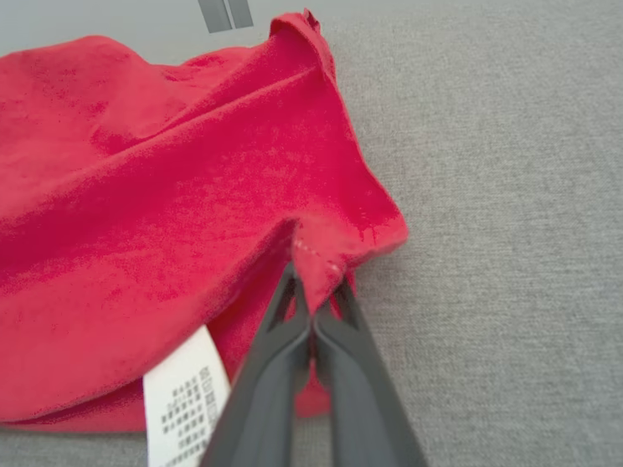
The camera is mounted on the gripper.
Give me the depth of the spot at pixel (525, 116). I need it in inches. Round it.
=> 8 in from the camera.
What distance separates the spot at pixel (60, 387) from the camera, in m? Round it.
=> It's about 0.14 m away.
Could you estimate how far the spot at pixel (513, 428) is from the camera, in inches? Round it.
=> 5 in or so.
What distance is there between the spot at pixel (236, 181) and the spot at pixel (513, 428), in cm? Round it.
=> About 13 cm.
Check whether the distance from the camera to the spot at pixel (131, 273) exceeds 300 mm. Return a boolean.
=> false
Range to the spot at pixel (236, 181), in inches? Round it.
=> The spot at pixel (236, 181) sits about 7 in away.
